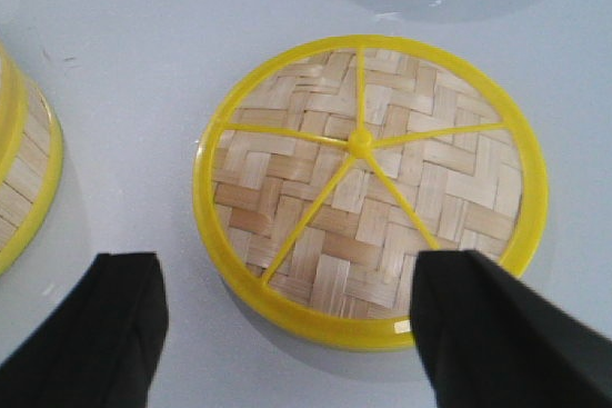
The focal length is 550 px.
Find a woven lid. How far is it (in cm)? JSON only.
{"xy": [362, 152], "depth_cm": 33.2}
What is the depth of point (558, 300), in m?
0.315
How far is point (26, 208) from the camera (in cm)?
36.1
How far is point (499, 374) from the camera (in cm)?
7.6
